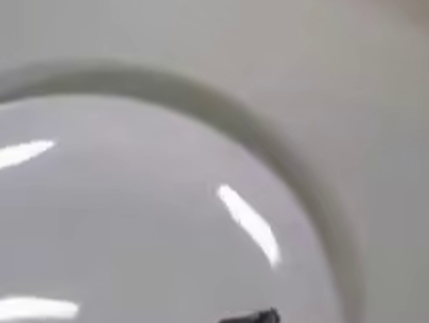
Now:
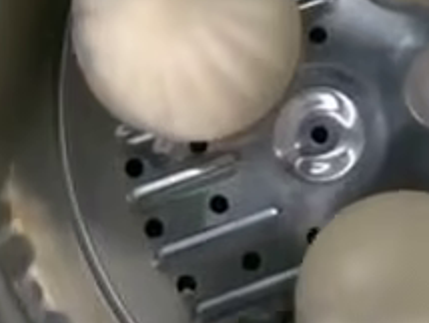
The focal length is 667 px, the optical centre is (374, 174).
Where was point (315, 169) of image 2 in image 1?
out of view
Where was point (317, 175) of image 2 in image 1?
out of view
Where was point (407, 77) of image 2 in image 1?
out of view
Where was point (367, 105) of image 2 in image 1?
out of view
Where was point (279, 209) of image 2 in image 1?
out of view
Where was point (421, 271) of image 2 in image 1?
out of view
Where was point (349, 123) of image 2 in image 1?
out of view
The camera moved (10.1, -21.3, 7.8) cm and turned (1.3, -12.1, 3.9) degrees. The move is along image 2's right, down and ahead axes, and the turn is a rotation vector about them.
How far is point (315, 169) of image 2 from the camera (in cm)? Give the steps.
Same point in image 1: out of view, so can't triangulate
Depth ≈ 24.3 cm
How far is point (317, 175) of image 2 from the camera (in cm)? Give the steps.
Same point in image 1: out of view, so can't triangulate
Depth ≈ 24.3 cm
